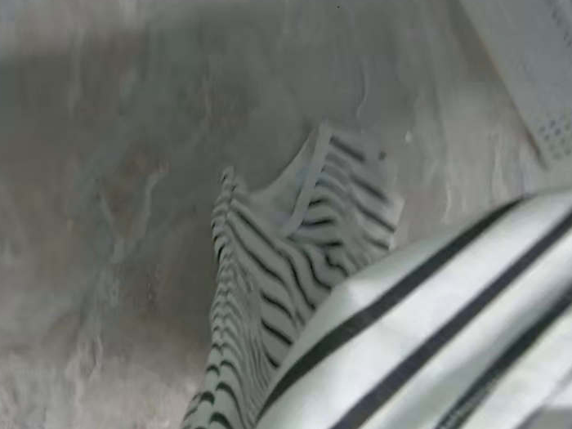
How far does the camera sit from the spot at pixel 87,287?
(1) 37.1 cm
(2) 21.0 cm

1

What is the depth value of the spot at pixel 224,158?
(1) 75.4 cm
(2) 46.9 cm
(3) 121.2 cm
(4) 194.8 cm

2

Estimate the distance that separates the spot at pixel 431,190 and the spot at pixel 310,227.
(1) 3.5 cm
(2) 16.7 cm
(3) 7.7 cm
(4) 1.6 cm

2

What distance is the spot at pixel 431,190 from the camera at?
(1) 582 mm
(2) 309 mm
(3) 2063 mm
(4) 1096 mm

1

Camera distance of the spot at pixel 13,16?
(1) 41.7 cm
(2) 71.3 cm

1

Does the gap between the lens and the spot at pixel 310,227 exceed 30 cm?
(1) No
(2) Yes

2

